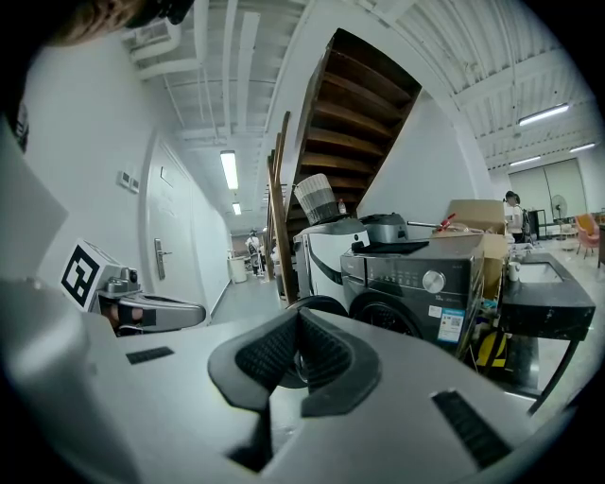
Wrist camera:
Between the spot at (404, 218) and the spot at (315, 136), the lens is nearest to the spot at (315, 136).
Of the two, the spot at (297, 123) and the spot at (326, 252), the one nearest the camera is the spot at (326, 252).
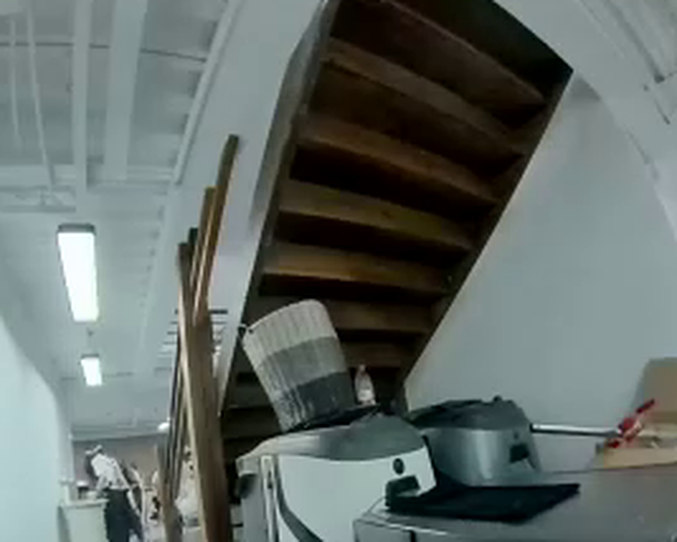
Between the spot at (128, 59) and the spot at (148, 512), the lens is nearest to the spot at (128, 59).
Of the two, the spot at (447, 335) and the spot at (564, 459), the one nearest the camera is the spot at (564, 459).
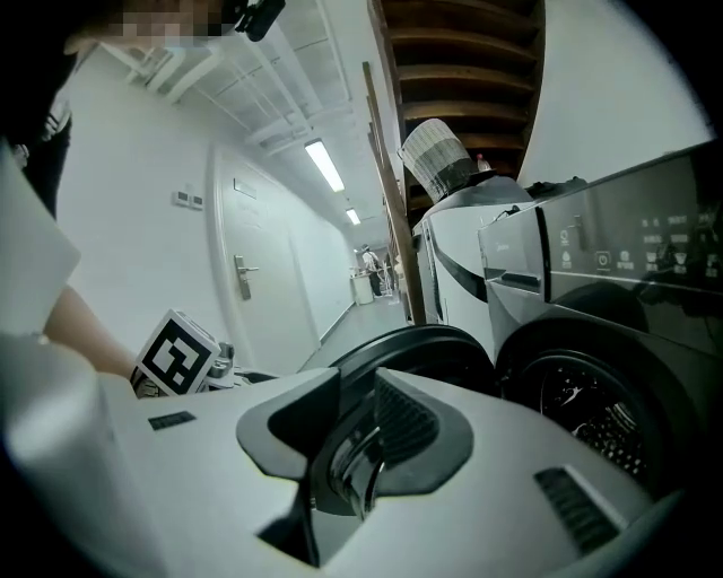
Between the spot at (310, 264) and the spot at (290, 305), the lens is nearest to the spot at (290, 305).
Of the two, the spot at (290, 280) and the spot at (325, 176), the one nearest the camera is the spot at (290, 280).
